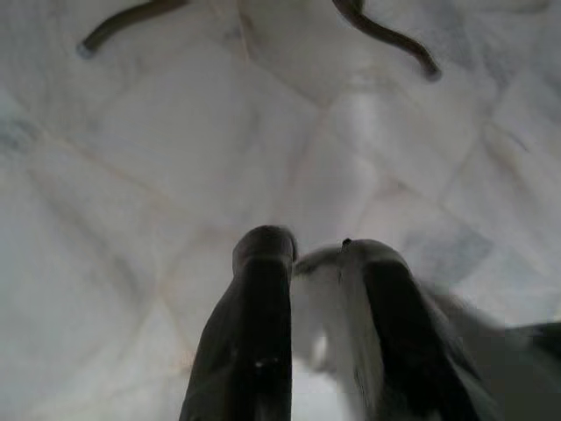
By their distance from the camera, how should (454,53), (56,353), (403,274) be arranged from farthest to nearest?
1. (454,53)
2. (56,353)
3. (403,274)

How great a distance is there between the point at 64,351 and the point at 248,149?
1.524 ft

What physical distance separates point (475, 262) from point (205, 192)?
0.541 metres

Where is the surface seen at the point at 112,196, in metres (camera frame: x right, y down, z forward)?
(-0.296, -0.024, 0.605)

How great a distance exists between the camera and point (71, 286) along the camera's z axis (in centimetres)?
59.1

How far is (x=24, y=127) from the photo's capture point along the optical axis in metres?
0.592

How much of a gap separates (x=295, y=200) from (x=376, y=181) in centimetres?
15.9

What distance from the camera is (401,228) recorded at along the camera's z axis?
2.187 feet

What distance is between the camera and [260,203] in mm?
636

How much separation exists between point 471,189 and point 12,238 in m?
0.848

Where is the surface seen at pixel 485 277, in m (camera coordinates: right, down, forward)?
(0.402, 0.135, 0.695)

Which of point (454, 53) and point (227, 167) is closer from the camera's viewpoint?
point (227, 167)

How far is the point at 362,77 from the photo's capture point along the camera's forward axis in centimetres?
68.5

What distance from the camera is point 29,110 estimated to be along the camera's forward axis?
0.594 meters

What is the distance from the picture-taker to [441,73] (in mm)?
727

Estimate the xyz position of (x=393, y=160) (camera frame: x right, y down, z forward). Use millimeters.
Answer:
(211, -94, 675)

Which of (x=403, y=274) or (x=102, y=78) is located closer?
(x=403, y=274)

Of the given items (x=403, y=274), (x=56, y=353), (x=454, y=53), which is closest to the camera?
(x=403, y=274)

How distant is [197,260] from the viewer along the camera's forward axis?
0.617 metres

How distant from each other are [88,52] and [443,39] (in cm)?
69.3

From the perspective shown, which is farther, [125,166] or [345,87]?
[345,87]

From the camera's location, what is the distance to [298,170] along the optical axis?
2.126 feet

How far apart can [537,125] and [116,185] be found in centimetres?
87.3
